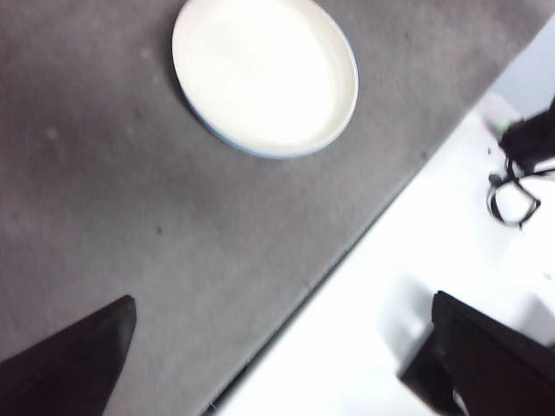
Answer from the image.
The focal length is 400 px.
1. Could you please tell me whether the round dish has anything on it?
The round dish is empty.
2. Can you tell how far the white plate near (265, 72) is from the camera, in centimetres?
44.5 cm.
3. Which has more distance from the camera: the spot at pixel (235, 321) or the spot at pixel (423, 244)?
The spot at pixel (423, 244).
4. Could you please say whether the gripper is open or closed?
It is open.
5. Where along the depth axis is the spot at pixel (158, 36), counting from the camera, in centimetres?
43.2 cm.
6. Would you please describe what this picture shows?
A white round dish with a bluish rim sits on a dark grey surface, with a white area and some dark objects to the right and two dark gripper fingers at the bottom edges.
